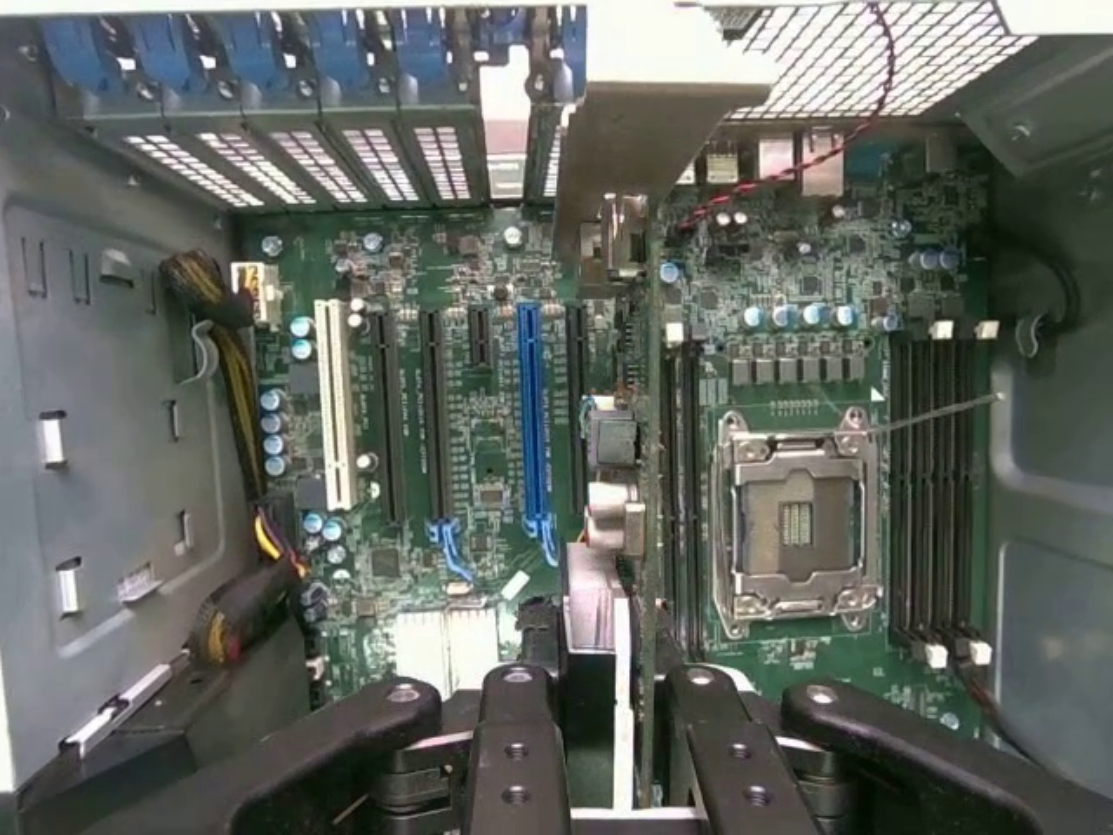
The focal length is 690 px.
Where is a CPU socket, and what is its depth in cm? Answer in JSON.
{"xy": [793, 494], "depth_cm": 30.0}
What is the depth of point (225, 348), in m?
0.261
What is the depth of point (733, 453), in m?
0.296
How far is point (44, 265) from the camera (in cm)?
16.8
